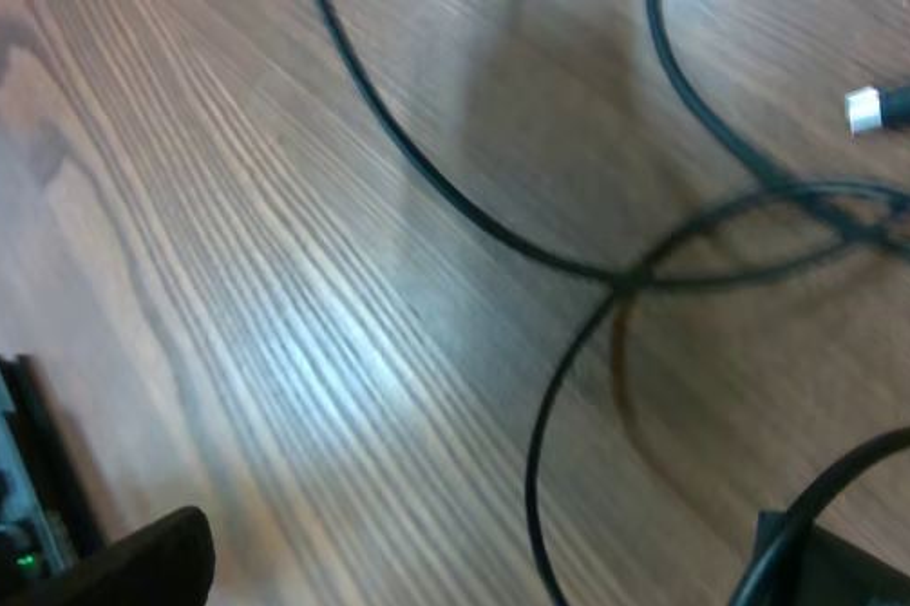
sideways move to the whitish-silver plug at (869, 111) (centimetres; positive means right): 10.1
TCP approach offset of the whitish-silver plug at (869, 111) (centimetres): 9.5
